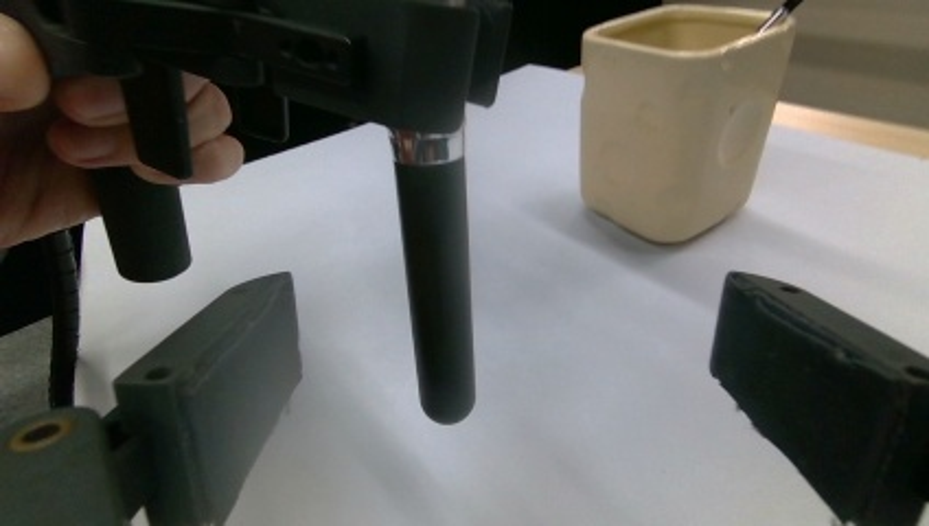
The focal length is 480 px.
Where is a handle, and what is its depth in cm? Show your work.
Location: (437, 286)
Endpoints: (409, 294), (470, 287)
Span in pixels = sqrt((470 - 409)**2 + (294 - 287)**2) = 61 px
Physical span ~ 1.5 cm
Depth = focal length * physical span / span in pixels = 480 * 1.5 / 61 = 11.8 cm
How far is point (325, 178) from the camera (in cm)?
41.1
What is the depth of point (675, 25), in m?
0.28
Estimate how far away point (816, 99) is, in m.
1.25
